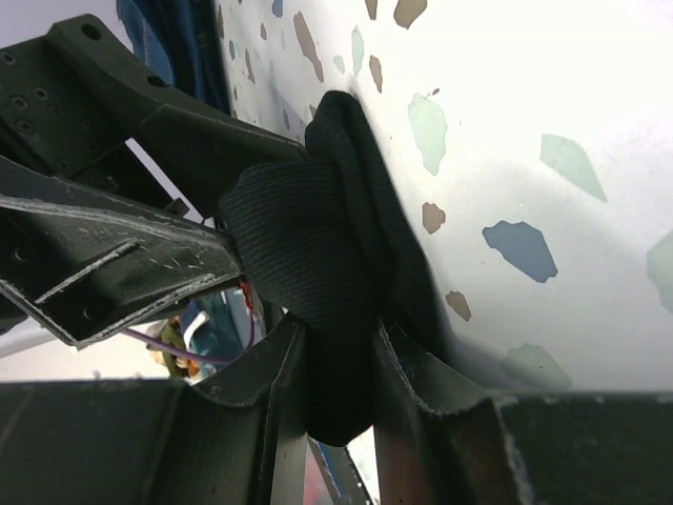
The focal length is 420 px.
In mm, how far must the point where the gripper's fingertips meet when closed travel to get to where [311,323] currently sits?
31

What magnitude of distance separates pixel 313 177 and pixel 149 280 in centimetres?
6.7

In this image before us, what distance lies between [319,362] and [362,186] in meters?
0.056

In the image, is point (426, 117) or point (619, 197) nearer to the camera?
point (619, 197)

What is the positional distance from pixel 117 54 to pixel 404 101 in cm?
14.2

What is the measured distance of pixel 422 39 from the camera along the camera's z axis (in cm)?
9.5

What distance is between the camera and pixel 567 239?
7.4cm

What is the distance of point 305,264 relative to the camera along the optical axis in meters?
0.122

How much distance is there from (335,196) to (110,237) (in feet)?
0.241

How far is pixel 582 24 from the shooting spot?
0.061 meters

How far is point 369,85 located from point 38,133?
0.441 feet

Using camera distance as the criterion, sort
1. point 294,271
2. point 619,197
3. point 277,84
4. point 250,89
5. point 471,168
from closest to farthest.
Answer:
point 619,197
point 471,168
point 294,271
point 277,84
point 250,89

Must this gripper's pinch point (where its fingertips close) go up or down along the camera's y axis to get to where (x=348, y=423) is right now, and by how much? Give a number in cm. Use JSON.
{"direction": "down", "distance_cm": 3.3}

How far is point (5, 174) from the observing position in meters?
0.127

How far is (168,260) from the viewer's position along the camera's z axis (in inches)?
5.20

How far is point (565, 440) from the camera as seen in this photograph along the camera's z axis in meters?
0.031

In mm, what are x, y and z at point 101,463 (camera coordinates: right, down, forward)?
(-18, 15, 30)

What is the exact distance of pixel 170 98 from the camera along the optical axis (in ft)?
0.568

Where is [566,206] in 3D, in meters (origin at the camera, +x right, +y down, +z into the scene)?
(0.039, -0.009, 0.073)

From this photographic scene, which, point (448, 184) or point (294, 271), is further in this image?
point (294, 271)

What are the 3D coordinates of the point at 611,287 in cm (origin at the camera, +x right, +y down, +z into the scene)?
(4.5, 0.5, 6.9)

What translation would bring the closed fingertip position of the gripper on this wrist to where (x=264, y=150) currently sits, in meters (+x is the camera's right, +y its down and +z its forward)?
(-0.031, -0.062, 0.018)

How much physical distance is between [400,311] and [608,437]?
0.100m

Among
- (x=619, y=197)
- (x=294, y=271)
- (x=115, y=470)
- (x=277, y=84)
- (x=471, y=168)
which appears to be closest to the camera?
(x=115, y=470)

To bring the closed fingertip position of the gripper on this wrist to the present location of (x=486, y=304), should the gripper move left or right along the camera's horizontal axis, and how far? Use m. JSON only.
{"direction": "right", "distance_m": 0.036}

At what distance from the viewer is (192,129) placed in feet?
0.561

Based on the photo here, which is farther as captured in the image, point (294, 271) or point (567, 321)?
point (294, 271)
